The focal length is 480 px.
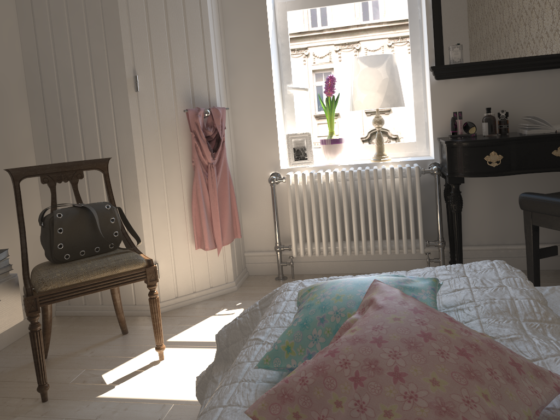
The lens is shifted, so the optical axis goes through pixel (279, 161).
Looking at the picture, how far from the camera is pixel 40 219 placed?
2019mm

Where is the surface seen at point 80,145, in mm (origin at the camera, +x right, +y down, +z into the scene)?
(-1094, -89, 2649)

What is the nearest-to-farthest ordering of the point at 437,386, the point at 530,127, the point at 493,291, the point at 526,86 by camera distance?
1. the point at 437,386
2. the point at 493,291
3. the point at 530,127
4. the point at 526,86

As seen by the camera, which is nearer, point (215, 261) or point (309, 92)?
point (215, 261)

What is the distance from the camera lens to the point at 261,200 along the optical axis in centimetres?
315

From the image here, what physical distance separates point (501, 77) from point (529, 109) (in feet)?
0.80

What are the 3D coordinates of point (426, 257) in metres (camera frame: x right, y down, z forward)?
(0.90, 0.59, 2.97)

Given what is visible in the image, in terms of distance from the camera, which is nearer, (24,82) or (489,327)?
(489,327)

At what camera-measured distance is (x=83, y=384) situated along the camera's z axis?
198 cm

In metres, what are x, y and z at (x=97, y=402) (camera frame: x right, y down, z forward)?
(-0.69, 0.92, 1.83)

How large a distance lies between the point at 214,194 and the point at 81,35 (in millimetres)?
1124

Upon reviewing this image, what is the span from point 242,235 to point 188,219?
521 millimetres

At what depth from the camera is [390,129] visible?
10.5 ft

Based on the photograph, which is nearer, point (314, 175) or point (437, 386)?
point (437, 386)

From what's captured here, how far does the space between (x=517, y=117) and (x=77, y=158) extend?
2.50m

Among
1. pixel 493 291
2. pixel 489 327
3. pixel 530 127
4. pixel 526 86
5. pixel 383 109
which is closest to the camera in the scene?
pixel 489 327

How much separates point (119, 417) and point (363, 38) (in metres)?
2.51

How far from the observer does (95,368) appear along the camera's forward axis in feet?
6.91

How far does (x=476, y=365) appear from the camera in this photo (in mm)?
692

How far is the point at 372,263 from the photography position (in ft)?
9.95

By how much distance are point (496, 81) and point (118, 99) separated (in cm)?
214

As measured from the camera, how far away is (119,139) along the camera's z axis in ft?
8.52

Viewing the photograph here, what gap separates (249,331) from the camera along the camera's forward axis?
58.3 inches
